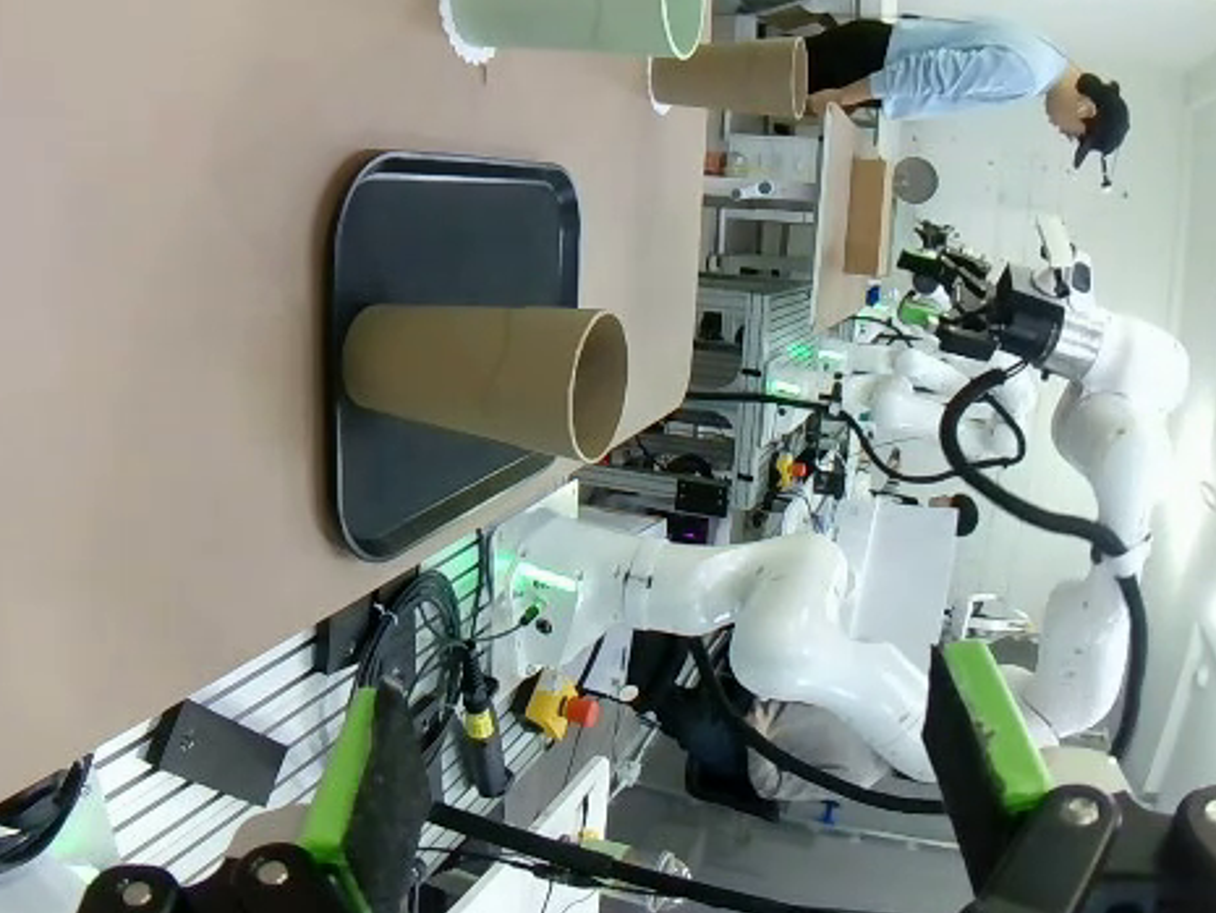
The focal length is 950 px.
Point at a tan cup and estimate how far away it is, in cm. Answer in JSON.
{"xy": [532, 378], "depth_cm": 49.8}
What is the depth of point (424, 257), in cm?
62.7
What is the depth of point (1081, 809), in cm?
9.1
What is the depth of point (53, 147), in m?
0.344
